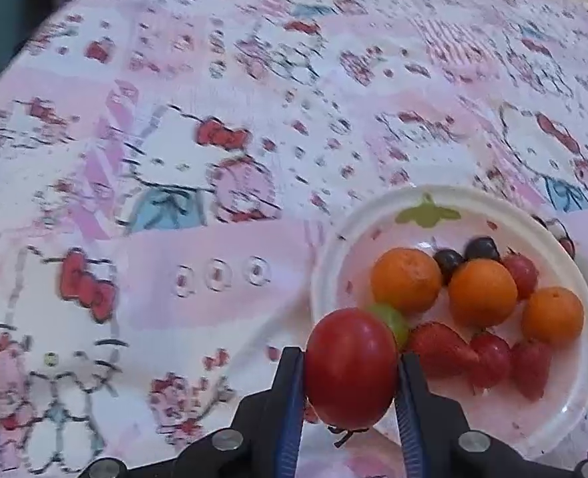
Query: Does the camera see point (x=525, y=43) from a shorter distance than point (x=48, y=155)?
Result: no
Query: Give me the depth of point (x=358, y=22). Report lengths in mm. Digits only.
Result: 448
Query: Along the viewing direction, how far away is point (x=282, y=404)? Report lengths in mm. Digits only.
Result: 88
Query: how far apart point (x=358, y=22) and point (x=525, y=43)
Report lengths in mm. Digits only.
Result: 242
